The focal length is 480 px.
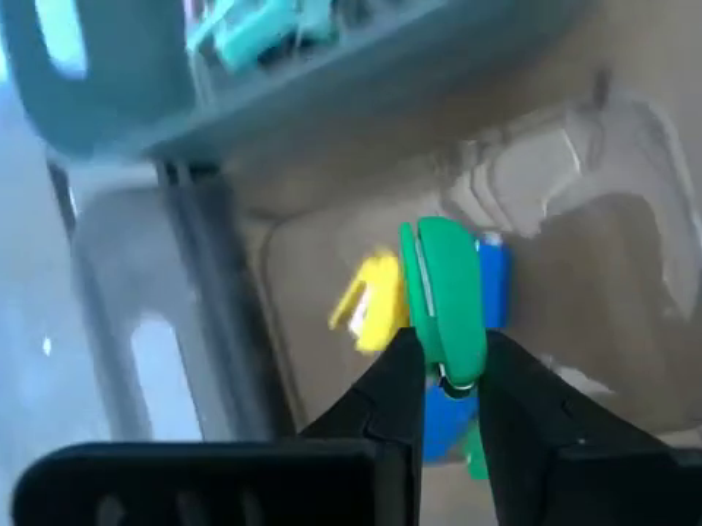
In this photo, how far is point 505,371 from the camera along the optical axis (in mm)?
80

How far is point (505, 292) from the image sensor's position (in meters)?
0.170

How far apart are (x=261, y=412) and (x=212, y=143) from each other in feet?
0.383

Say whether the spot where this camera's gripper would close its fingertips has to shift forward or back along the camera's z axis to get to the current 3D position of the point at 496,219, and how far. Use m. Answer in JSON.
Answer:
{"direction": "forward", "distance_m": 0.070}

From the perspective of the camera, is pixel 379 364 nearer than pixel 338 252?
Yes

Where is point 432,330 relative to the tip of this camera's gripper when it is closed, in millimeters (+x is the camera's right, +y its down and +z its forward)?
(-5, -6, -9)

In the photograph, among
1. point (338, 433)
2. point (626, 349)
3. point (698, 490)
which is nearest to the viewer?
point (698, 490)

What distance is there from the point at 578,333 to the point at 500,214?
0.053m

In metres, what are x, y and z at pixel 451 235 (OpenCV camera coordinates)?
(0.023, -0.006, 0.108)

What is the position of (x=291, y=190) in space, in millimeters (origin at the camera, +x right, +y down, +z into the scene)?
(-26, -32, 217)

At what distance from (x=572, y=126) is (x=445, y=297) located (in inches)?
4.13

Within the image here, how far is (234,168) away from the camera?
0.225 metres

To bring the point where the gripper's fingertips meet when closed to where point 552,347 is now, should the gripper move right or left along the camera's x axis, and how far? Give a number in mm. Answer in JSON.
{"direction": "right", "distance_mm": 53}

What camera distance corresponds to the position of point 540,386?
0.239ft

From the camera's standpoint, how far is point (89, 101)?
19.6 cm

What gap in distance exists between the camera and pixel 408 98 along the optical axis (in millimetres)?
190

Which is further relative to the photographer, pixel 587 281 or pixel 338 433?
pixel 587 281

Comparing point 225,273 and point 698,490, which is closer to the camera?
point 698,490

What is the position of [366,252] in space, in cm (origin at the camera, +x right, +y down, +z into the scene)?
(0.7, -0.5, 20.4)

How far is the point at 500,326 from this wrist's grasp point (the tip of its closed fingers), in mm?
70

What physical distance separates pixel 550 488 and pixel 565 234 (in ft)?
0.414

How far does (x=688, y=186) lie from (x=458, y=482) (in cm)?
13.6

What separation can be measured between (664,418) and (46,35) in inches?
10.51

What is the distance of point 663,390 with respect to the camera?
15.1cm

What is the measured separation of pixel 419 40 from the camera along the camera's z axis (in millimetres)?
124

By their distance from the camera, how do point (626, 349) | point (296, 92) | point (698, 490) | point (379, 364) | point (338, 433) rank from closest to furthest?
point (698, 490)
point (338, 433)
point (379, 364)
point (296, 92)
point (626, 349)

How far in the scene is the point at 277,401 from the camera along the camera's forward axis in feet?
0.724
